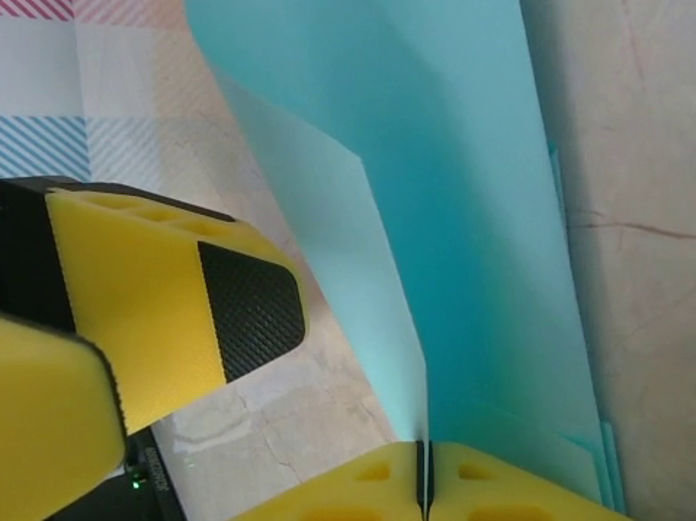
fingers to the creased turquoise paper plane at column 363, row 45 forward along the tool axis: 4.5 centimetres
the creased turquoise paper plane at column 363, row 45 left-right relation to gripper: left
